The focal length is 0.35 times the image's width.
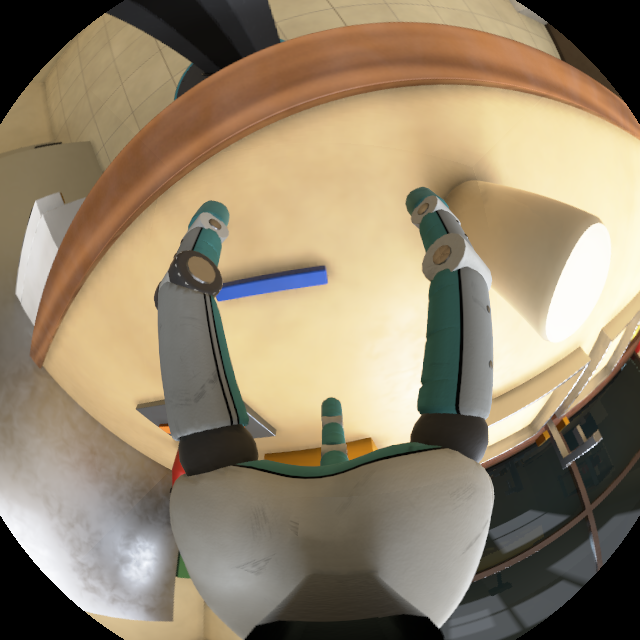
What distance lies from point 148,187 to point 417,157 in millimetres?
250

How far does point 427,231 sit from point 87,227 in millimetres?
334

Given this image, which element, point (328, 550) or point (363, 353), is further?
point (363, 353)

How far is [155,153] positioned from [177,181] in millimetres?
39

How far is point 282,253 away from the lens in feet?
0.695

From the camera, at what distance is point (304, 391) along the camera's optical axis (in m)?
0.339

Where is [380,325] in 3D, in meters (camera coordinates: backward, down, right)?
(-0.266, 0.007, 0.073)

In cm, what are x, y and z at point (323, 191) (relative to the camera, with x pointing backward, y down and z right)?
(-17.8, -11.3, 0.3)

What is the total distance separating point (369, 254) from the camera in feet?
0.701

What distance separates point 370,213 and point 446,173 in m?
0.090

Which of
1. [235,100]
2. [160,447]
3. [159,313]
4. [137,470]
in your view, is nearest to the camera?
[159,313]

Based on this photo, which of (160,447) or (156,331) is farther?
(160,447)

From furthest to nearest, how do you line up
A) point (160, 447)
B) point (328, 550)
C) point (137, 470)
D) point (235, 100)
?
point (137, 470) → point (160, 447) → point (235, 100) → point (328, 550)

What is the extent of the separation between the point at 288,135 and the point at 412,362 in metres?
0.316

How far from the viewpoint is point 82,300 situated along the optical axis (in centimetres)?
22.7

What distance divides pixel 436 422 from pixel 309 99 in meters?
0.206

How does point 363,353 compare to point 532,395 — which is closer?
point 363,353

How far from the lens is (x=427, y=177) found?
0.165m

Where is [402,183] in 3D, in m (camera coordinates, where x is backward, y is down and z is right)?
(-0.171, -0.125, 0.075)

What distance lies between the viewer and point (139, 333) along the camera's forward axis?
268 mm

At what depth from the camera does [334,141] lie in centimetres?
15.0

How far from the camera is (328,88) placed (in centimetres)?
10.7

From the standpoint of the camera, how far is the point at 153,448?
599mm
